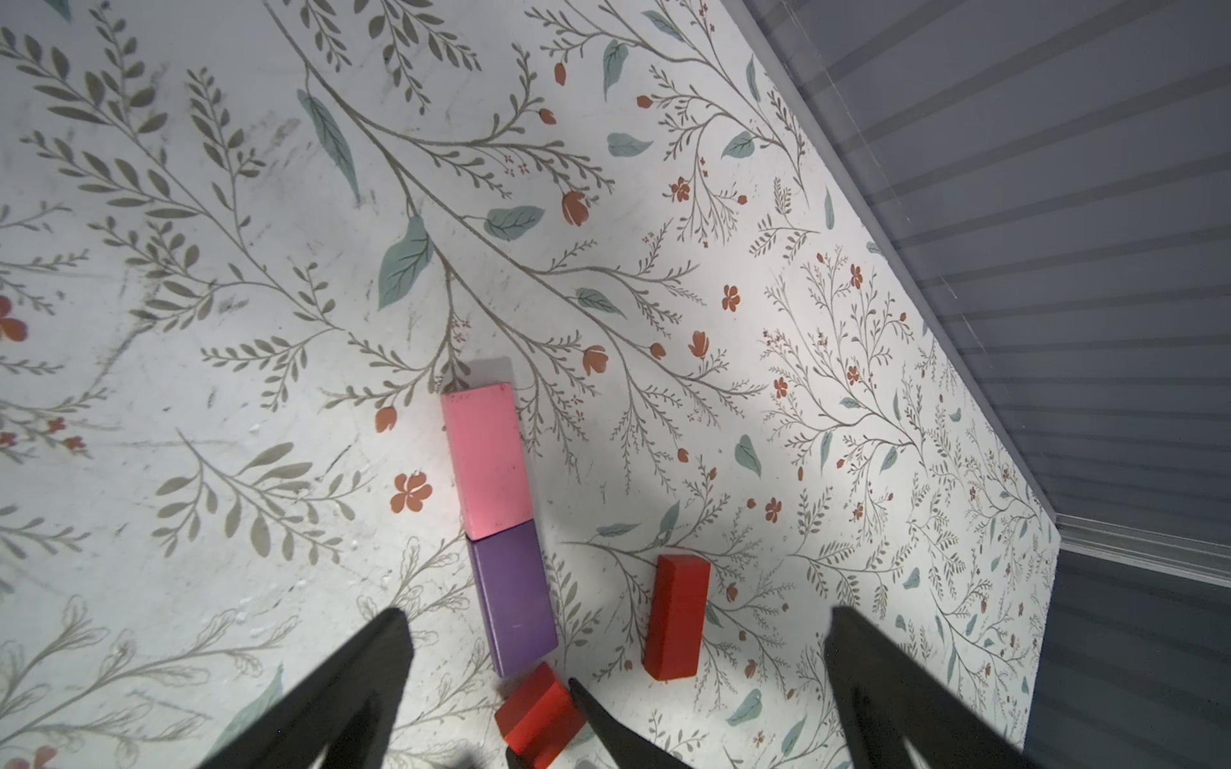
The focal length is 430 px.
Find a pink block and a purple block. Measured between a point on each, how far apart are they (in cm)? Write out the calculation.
Pink block: pixel (481, 412), depth ≈ 18.3 cm
Purple block: pixel (506, 556), depth ≈ 19.0 cm
Gap in the image plane ≈ 6.1 cm
Depth gap = 19.0 − 18.3 = 0.7 cm
Total distance = √(gap in the image plane² + depth gap²) = √(6.1² + 0.7²) = 6.1 cm
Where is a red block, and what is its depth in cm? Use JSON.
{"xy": [681, 583], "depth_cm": 24.1}
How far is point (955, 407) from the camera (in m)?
0.449
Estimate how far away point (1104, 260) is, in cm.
33.9
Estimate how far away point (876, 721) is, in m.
0.079
